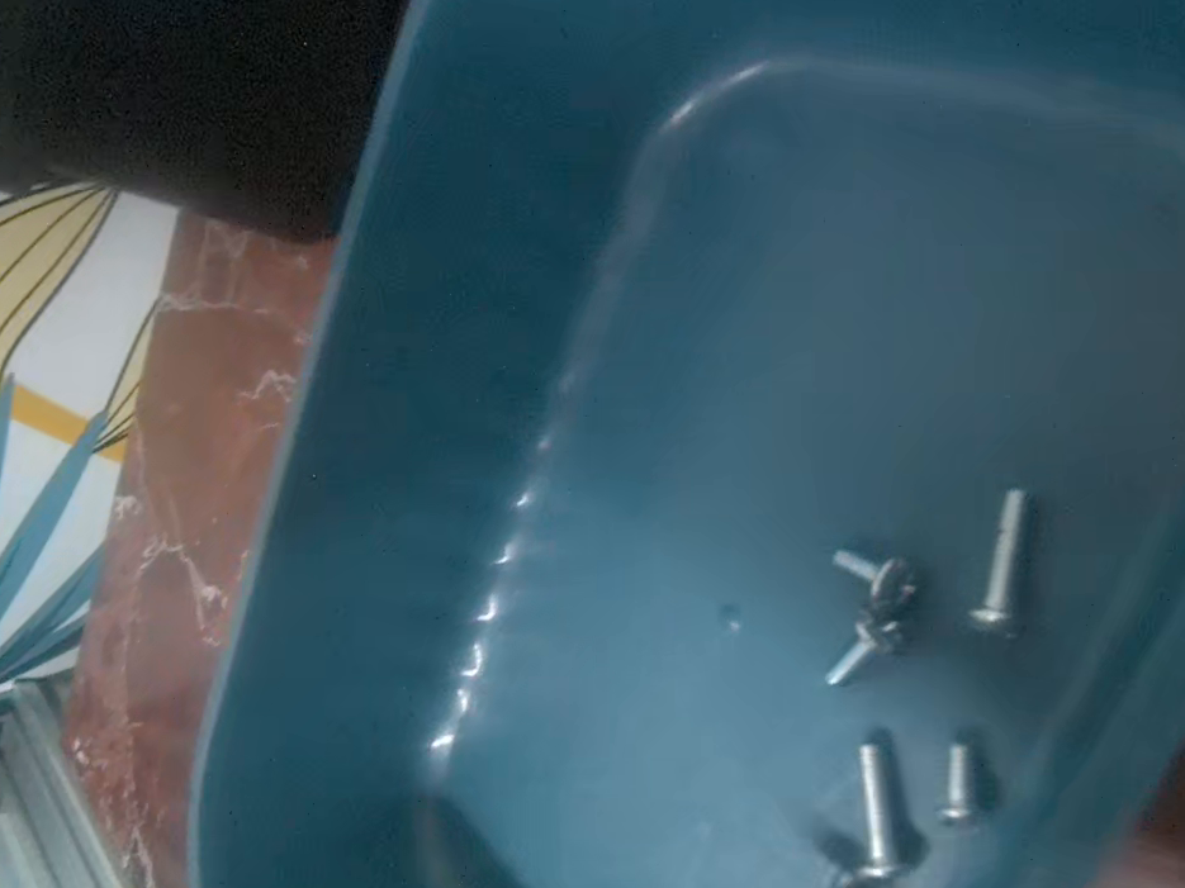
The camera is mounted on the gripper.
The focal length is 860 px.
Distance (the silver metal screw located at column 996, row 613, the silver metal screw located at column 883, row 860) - 4.7 cm
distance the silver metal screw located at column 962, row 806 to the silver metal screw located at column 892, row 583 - 3.9 cm
